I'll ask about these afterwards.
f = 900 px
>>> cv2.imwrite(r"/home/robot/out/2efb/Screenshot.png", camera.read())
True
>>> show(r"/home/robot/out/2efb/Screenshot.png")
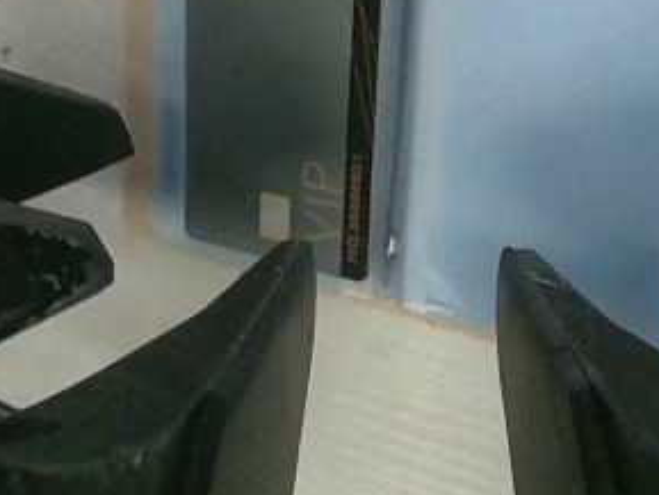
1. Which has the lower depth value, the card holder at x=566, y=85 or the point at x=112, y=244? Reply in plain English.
Between the card holder at x=566, y=85 and the point at x=112, y=244, the lens is nearest to the card holder at x=566, y=85.
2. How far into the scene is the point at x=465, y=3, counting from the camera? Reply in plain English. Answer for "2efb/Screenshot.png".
The point at x=465, y=3 has a depth from the camera of 6.9 inches.
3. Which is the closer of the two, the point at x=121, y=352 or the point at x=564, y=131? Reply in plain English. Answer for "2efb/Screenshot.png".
Between the point at x=121, y=352 and the point at x=564, y=131, the one more in the foreground is the point at x=564, y=131.
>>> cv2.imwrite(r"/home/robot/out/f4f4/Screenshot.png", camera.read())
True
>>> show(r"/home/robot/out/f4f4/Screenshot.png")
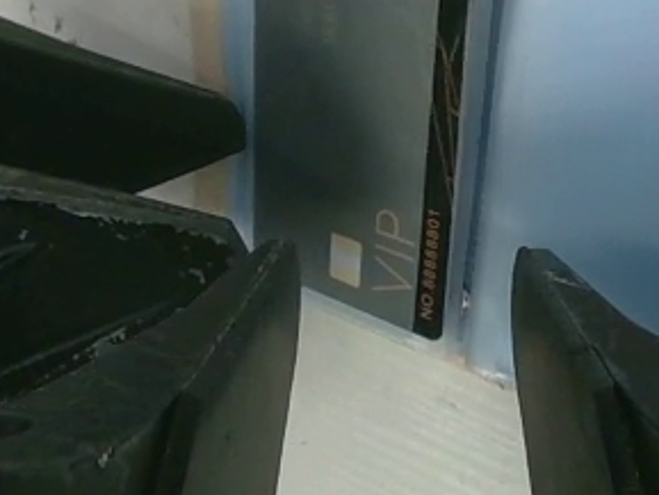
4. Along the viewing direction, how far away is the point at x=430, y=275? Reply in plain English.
The camera depth at the point at x=430, y=275 is 7.3 inches.
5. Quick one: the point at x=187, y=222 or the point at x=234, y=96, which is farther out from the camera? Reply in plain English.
Between the point at x=234, y=96 and the point at x=187, y=222, the greater distance from the camera belongs to the point at x=234, y=96.
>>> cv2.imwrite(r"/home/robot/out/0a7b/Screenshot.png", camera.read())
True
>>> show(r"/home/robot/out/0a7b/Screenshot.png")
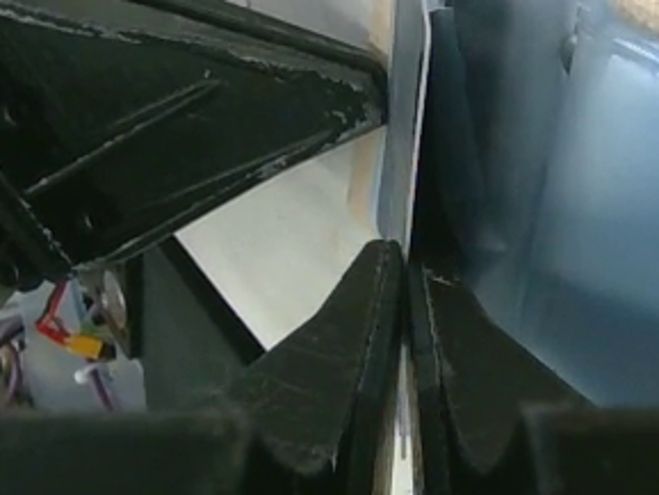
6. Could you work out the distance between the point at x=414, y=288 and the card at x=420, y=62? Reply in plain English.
Between the point at x=414, y=288 and the card at x=420, y=62, the distance is 2.0 inches.
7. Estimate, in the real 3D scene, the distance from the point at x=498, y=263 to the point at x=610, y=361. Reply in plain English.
The distance of the point at x=498, y=263 from the point at x=610, y=361 is about 1.0 inches.
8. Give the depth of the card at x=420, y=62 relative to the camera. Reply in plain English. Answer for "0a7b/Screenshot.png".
The estimated depth of the card at x=420, y=62 from the camera is 6.2 inches.
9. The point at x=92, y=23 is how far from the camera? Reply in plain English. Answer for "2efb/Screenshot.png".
From where the picture was taken, the point at x=92, y=23 is about 9.6 inches away.
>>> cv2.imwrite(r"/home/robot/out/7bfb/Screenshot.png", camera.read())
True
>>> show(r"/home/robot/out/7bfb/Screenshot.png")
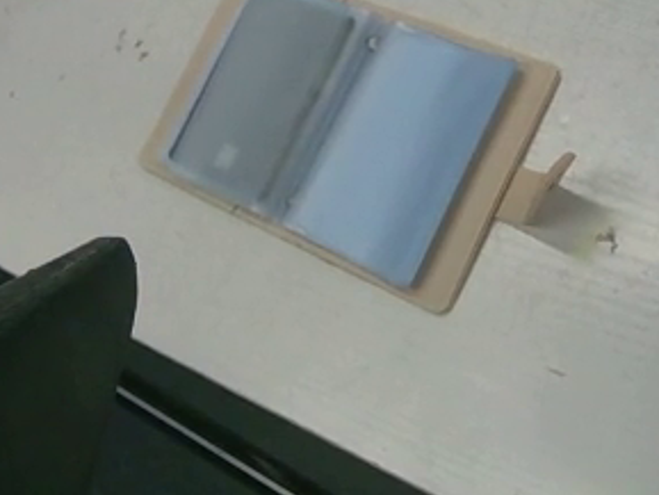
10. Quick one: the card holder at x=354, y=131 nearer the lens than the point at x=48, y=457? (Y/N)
N
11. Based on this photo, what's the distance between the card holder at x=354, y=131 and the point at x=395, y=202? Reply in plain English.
The vector from the card holder at x=354, y=131 to the point at x=395, y=202 has a length of 1.4 inches.
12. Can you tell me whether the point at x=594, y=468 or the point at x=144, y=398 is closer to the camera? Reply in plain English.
Between the point at x=594, y=468 and the point at x=144, y=398, the one that comes first in depth is the point at x=594, y=468.
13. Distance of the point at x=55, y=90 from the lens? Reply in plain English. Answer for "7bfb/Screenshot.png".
Looking through the camera, the point at x=55, y=90 is about 17.2 inches away.
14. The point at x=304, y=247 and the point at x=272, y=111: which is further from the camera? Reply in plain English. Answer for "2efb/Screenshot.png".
Between the point at x=304, y=247 and the point at x=272, y=111, the greater distance from the camera belongs to the point at x=272, y=111.
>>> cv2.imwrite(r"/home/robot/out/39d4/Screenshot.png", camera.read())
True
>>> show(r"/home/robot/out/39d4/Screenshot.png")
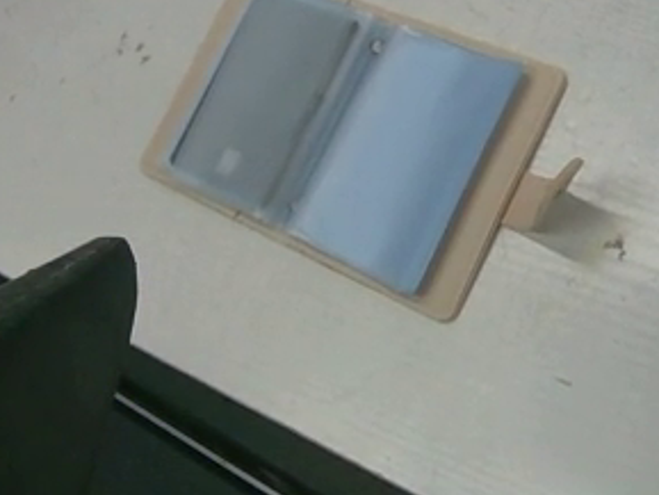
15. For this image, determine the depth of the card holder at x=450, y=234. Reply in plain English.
Along the camera's viewing axis, the card holder at x=450, y=234 is 13.2 inches out.
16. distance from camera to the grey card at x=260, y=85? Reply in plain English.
The grey card at x=260, y=85 sits 15.1 inches from the camera.
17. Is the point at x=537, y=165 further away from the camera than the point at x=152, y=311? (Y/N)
N
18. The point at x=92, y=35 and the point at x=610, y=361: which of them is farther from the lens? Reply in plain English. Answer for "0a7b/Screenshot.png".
Of the point at x=92, y=35 and the point at x=610, y=361, the more remote from the camera is the point at x=92, y=35.
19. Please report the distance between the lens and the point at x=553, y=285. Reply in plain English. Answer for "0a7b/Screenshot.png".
Measured from the camera, the point at x=553, y=285 is 5.7 inches away.
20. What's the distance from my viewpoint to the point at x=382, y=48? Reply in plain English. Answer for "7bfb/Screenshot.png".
Looking through the camera, the point at x=382, y=48 is about 14.3 inches away.
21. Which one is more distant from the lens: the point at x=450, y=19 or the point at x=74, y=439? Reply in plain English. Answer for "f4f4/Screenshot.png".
Between the point at x=74, y=439 and the point at x=450, y=19, the one that lies farther from the camera is the point at x=450, y=19.
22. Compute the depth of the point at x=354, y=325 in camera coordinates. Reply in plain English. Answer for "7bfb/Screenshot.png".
The z-distance from the camera to the point at x=354, y=325 is 13.7 inches.
